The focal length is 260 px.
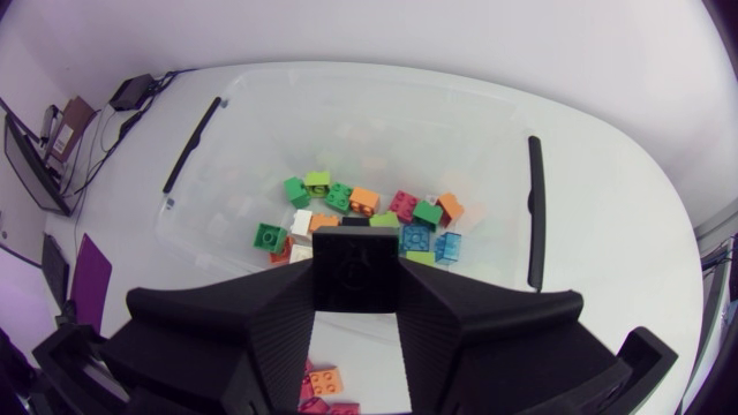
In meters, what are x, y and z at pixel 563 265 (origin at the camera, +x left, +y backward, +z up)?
(-0.280, -0.268, -0.098)

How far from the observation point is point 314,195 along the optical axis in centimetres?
34.9

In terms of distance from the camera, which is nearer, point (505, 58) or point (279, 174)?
point (279, 174)

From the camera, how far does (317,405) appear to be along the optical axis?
22.3 centimetres

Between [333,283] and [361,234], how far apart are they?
21mm

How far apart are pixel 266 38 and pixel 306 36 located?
0.319 feet

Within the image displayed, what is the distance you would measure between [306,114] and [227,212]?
0.131 m

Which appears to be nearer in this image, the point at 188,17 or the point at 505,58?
the point at 505,58

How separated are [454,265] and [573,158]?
301 mm

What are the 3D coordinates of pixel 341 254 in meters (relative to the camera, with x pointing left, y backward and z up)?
(0.006, -0.091, -0.021)

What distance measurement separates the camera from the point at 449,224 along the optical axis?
0.296m

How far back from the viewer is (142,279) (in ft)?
1.119

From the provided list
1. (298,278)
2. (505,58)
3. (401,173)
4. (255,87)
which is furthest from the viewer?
(505,58)

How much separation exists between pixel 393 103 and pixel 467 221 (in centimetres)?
15.4

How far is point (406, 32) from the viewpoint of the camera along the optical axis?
399 millimetres

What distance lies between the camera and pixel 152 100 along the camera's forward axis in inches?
22.69

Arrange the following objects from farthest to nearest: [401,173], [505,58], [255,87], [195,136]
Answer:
[505,58] → [401,173] → [255,87] → [195,136]

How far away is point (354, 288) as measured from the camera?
9.1 cm

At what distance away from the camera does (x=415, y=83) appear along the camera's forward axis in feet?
0.637

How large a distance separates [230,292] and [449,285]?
2.13 inches

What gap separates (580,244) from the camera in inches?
10.76

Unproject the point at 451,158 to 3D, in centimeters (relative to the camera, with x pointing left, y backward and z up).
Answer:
(-9.3, -25.0, 3.6)
